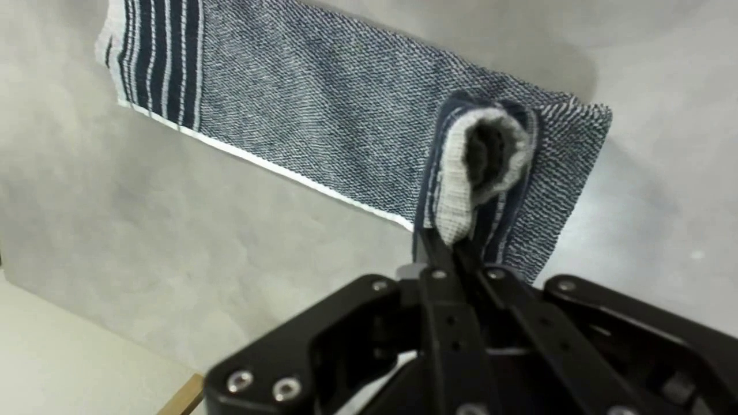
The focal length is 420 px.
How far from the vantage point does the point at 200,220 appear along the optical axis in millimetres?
498

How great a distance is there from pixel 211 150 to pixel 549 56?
34.1 centimetres

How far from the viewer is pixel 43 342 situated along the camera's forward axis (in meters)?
0.639

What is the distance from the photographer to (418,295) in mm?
123

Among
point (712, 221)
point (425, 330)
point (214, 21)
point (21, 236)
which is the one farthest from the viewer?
point (21, 236)

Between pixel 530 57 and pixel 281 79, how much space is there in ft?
0.718

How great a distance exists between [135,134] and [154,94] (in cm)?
6.5

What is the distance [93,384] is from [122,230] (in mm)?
240

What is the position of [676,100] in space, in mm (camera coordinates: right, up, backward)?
(216, 77, -298)

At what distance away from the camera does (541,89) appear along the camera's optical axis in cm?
31.0

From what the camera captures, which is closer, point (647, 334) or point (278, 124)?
point (647, 334)

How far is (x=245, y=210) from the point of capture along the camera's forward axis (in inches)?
18.47

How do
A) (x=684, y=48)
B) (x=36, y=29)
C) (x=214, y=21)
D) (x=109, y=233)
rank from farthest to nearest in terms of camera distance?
(x=109, y=233), (x=36, y=29), (x=214, y=21), (x=684, y=48)

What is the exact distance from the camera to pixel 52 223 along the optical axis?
60.2cm

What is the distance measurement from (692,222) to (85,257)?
2.318 ft

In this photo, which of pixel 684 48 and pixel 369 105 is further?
pixel 369 105

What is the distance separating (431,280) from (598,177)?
0.875 feet

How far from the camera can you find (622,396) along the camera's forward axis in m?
0.072

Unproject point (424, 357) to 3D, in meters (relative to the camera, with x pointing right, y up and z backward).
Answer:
(0.013, -0.034, -0.097)

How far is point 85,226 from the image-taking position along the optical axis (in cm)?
57.8

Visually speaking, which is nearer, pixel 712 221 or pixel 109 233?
pixel 712 221

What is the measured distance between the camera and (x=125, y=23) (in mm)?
439

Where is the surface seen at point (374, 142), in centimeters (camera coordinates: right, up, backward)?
(0.5, 6.0, -38.0)
